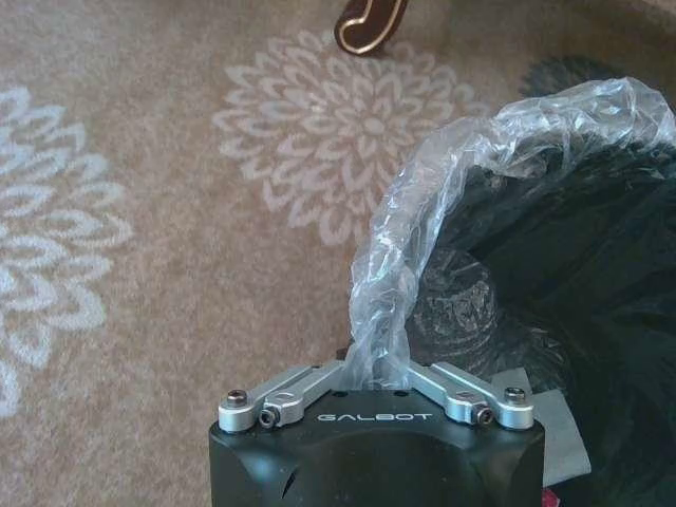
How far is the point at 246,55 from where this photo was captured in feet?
2.089

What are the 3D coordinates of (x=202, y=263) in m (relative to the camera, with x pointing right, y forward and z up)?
(-0.155, 0.470, -0.005)

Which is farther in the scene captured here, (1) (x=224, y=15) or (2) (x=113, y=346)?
(1) (x=224, y=15)

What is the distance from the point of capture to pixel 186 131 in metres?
0.547

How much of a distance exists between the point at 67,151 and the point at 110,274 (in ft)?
0.573

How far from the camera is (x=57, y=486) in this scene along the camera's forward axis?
0.350m

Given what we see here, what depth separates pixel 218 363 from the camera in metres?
0.425

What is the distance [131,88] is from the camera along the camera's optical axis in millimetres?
558

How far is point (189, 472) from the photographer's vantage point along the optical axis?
0.377m

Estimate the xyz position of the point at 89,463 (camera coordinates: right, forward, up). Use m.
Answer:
(-0.220, 0.362, -0.179)

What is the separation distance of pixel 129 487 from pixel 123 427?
2.02 inches

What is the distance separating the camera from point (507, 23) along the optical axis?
85.2 cm

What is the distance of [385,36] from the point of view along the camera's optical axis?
657mm

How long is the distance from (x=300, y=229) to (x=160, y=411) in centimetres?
25.2

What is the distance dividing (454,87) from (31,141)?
2.064 feet

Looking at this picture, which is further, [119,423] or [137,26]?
[137,26]

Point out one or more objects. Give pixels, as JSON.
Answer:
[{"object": "folded plastic liner", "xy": [423, 243]}]

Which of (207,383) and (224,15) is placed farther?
(224,15)
